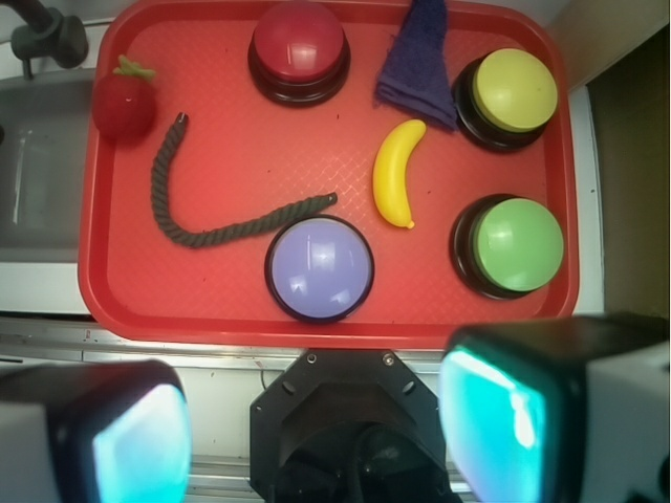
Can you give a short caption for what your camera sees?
A red tray holds four colourful push buttons, a toy banana, a red fruit-like item, a dark rope and a folded cloth.
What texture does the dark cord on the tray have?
Twisted, rope-like strands
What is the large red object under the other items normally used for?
Carrying or serving food and other items
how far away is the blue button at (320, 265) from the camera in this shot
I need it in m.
0.25
